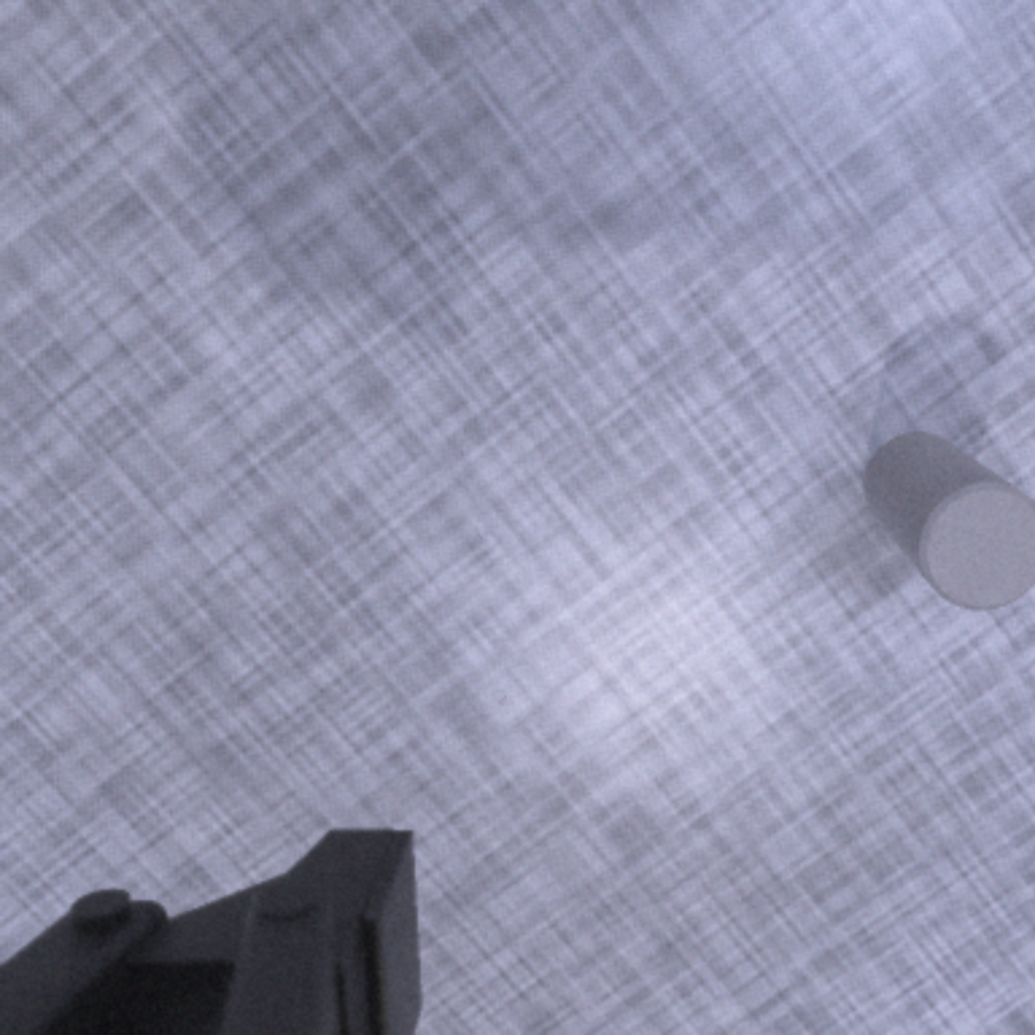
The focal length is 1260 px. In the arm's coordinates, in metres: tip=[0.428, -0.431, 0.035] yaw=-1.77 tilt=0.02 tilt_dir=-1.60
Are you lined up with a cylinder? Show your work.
Cylinder: at (958, 521)
Where the gripper would land: (768, 569)
Error right in the picture ≈ 0.024 m
Error up in the picture ≈ 0.021 m
Picture right, in the arm's axes = (cos(yaw), sin(yaw)) = (cos(-1.77), sin(-1.77)) = (-0.198, -0.980)
Picture up, in the arm's axes = (-sin(yaw), cos(yaw)) = (0.980, -0.198)
Move = error right · picture right + error up · picture up = 0.024 · (-0.198, -0.980) + 0.021 · (0.980, -0.198) = (0.016, -0.028) m
Goal = tip + move = (0.428, -0.431) + (0.016, -0.028) = (0.444, -0.459) m
Length of the move = √(0.016² + (-0.028)²) = 0.032 m
Lined up (within 0.02 m)? 0.032 ≥ 0.02, so no
